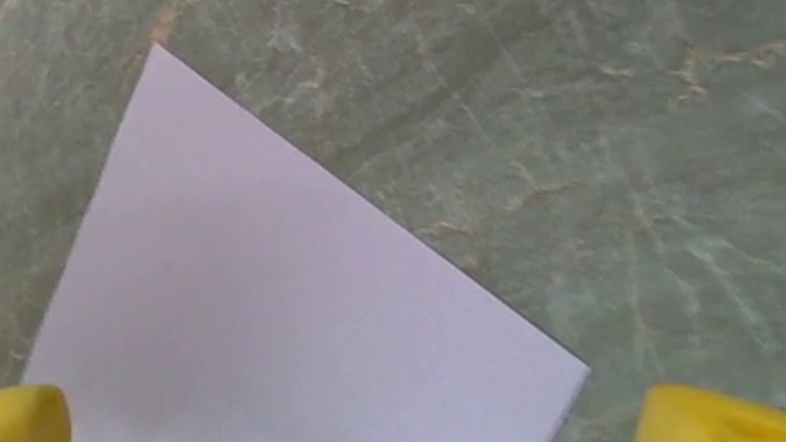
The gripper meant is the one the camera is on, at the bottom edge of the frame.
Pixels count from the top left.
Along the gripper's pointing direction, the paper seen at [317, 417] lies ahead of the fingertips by 98 mm.
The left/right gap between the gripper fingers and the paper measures 10 mm left.
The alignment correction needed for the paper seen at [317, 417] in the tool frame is 10 mm left and 101 mm down.
